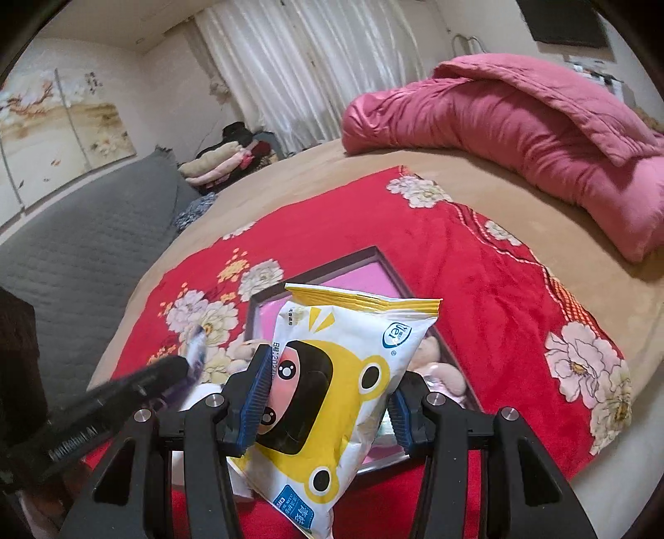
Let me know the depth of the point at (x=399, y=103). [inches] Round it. 31 in
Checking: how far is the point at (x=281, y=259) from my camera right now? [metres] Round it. 0.54 m
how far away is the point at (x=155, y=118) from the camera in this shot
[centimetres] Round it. 168 cm
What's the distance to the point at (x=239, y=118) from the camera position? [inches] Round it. 88 in
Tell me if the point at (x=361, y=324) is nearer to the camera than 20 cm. yes
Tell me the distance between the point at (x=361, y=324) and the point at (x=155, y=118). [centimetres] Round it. 284 cm
